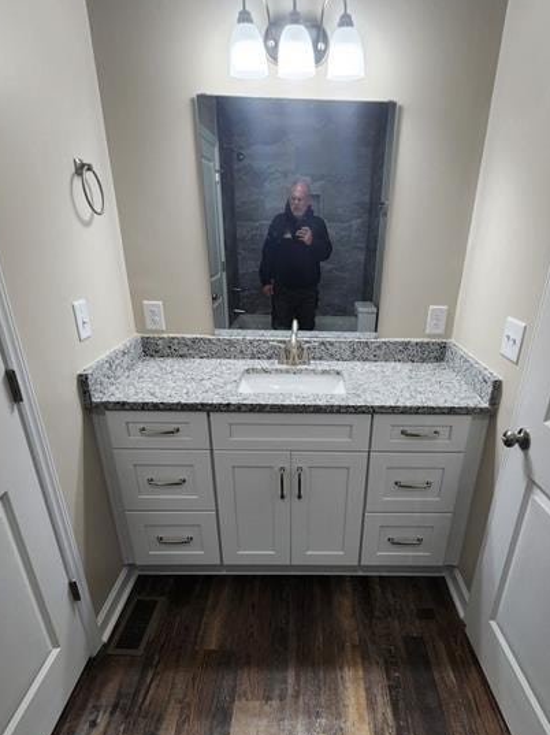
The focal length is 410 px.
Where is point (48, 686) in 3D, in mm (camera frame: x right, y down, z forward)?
(-656, 933, 1149)

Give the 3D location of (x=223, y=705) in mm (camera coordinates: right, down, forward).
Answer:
(-166, 1097, 1217)

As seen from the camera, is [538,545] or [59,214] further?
[59,214]

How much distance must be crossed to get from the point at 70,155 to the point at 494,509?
69.2 inches

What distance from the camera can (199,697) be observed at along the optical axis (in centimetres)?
125

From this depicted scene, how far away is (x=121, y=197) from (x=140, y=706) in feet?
5.93

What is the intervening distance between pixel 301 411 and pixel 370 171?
0.96 meters

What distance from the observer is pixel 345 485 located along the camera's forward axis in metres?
1.53

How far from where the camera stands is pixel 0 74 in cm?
119

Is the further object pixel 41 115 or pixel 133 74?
pixel 133 74

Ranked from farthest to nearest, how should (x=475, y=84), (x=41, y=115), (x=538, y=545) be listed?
(x=475, y=84) → (x=41, y=115) → (x=538, y=545)

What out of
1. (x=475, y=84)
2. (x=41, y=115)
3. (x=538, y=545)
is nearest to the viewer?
(x=538, y=545)

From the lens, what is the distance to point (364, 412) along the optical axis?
144 cm

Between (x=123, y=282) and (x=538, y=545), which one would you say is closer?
(x=538, y=545)

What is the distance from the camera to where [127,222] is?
179 centimetres

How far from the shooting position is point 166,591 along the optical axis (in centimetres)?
168

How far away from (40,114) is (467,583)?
2.11 m

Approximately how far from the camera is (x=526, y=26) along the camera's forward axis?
137 centimetres

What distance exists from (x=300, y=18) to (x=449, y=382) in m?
1.34

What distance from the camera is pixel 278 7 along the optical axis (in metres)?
1.58

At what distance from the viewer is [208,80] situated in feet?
5.41

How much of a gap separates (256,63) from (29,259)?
38.1 inches

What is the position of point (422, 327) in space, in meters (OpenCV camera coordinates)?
(0.65, -0.16, 1.80)
